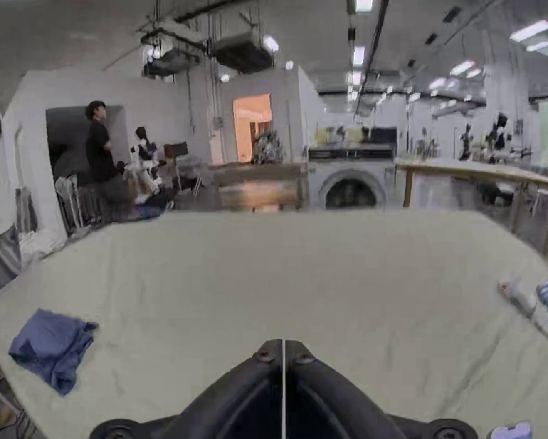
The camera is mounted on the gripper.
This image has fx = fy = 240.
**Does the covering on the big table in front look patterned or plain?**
It looks plain, with a few faint creases and wrinkles.

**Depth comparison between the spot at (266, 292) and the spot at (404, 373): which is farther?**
spot at (266, 292)

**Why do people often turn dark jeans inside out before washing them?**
It helps reduce fading and wear on the outer side of the fabric.

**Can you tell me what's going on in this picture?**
A robot gripper faces a large pale table with a crumpled cloth on it, in a busy workshop-like room with a front-loading washing machine and a person standing in the background.

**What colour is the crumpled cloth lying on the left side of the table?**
Dark blue

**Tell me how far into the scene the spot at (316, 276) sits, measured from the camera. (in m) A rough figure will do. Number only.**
0.57

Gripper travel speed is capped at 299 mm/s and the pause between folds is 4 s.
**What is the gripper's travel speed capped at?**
299 mm/s

